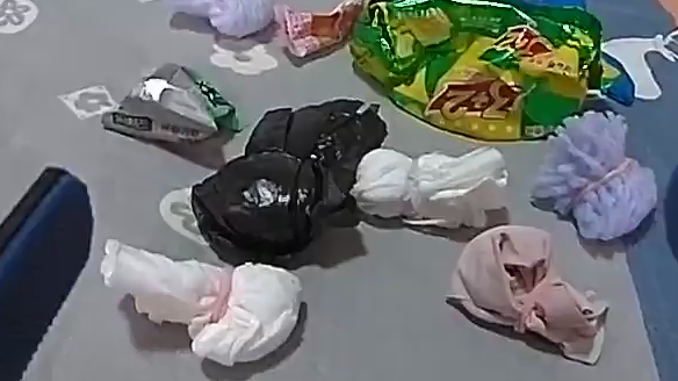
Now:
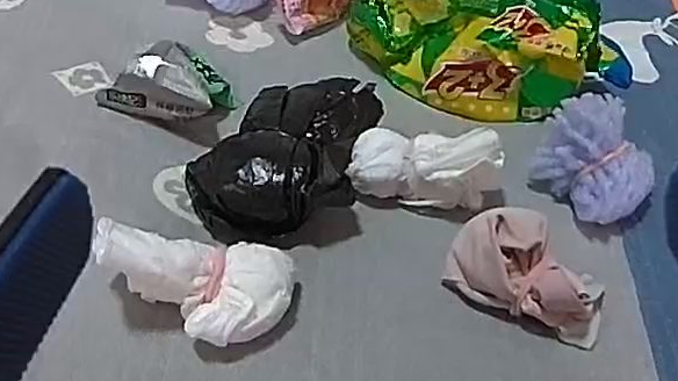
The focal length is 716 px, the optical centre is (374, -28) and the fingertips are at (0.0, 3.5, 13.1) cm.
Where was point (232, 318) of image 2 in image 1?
[239, 338]
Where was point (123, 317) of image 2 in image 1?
[131, 337]
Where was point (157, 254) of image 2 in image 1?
[164, 275]
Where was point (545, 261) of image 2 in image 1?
[549, 278]
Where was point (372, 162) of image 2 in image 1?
[376, 182]
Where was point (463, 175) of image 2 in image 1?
[467, 195]
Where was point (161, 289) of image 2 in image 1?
[169, 310]
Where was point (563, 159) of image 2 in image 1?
[566, 177]
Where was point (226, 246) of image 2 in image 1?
[233, 267]
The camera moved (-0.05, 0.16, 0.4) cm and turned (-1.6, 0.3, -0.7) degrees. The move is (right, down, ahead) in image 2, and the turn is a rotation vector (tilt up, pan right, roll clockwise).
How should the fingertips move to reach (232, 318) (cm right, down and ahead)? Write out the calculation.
In image 1: (239, 338)
Lens distortion: too large to triangulate
Depth by eye ≈ 25.1 cm
Right of the camera ≈ -5.5 cm
Down from the camera ≈ 13.4 cm
From the fingertips = (right, down, depth) - fingertips = (-5.5, 13.4, 25.1) - (0.0, 3.5, 13.1) = (-5.5, 9.9, 12.0) cm
Between the fingers? no
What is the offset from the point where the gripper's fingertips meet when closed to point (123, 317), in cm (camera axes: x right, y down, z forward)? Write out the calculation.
In image 1: (131, 337)
Lens distortion: too large to triangulate
Depth by eye ≈ 26.5 cm
Right of the camera ≈ -10.7 cm
Down from the camera ≈ 14.6 cm
From the fingertips = (right, down, depth) - fingertips = (-10.7, 14.6, 26.5) - (0.0, 3.5, 13.1) = (-10.7, 11.1, 13.4) cm
Between the fingers? no
